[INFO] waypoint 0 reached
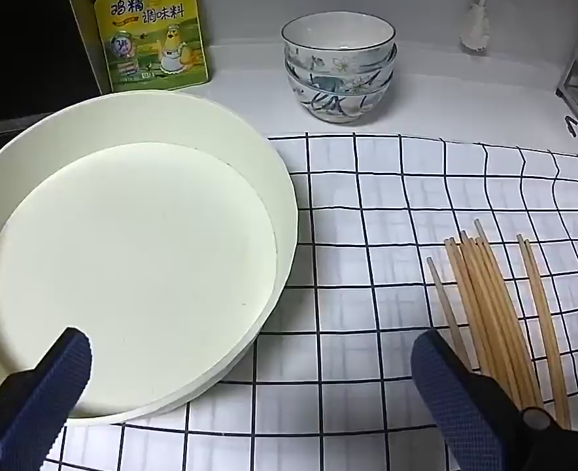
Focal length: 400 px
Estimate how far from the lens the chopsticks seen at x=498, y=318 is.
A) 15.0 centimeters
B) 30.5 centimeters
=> B
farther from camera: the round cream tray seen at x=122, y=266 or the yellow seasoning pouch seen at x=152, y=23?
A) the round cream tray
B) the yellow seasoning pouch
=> B
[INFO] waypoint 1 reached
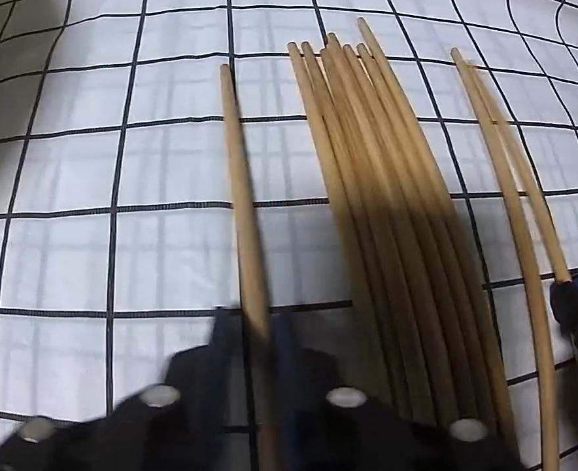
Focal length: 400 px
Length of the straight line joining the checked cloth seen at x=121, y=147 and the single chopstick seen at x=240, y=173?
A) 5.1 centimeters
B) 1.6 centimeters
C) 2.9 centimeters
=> A
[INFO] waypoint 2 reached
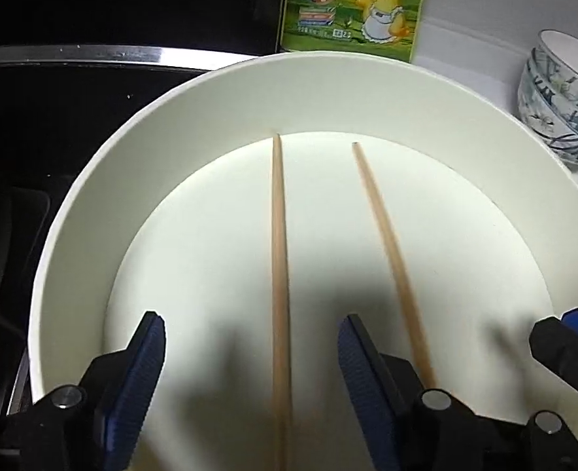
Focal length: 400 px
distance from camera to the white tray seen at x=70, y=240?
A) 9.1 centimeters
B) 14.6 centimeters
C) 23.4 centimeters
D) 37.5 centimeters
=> B
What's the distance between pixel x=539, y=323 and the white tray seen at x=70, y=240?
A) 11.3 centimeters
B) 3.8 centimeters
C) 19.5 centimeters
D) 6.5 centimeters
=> C
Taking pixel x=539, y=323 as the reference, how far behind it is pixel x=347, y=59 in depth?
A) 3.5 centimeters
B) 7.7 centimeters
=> B
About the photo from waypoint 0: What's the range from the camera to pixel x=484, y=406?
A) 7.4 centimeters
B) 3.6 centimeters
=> A
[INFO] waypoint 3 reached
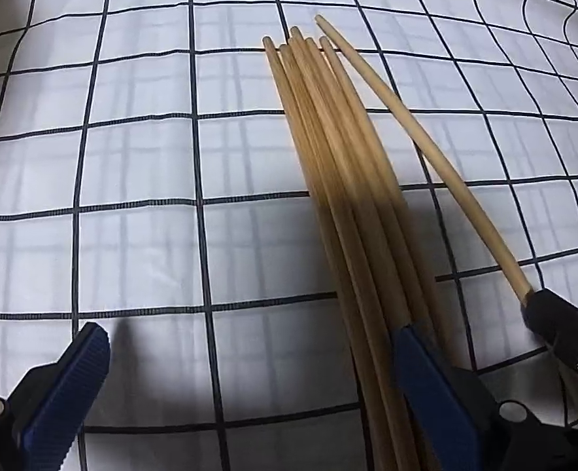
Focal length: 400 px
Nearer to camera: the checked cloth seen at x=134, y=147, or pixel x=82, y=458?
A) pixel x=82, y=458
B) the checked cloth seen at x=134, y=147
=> A
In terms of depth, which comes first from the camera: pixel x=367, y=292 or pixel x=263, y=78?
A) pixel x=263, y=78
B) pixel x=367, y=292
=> B
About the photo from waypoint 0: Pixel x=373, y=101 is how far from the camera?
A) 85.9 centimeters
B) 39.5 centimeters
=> B
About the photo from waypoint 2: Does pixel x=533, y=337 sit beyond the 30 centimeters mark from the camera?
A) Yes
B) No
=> B
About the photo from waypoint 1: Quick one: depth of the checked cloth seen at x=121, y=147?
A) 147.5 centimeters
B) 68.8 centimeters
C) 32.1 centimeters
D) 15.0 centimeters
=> D
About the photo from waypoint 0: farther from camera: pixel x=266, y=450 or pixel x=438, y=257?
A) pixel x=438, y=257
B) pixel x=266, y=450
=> A
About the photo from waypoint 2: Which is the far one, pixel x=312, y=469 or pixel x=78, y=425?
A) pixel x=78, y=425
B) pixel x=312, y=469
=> B
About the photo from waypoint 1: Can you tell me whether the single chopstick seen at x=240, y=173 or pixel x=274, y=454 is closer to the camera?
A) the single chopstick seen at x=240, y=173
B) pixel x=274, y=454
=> B
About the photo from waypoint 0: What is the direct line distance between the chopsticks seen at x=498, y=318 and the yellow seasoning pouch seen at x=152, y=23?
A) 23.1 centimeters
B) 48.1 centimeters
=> B
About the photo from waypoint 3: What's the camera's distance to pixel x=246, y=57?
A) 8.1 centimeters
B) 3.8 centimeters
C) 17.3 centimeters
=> C
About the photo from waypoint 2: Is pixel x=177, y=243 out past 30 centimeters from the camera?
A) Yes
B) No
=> B
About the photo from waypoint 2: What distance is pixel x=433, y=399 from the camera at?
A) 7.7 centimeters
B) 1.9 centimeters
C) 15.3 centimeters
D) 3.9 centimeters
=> A
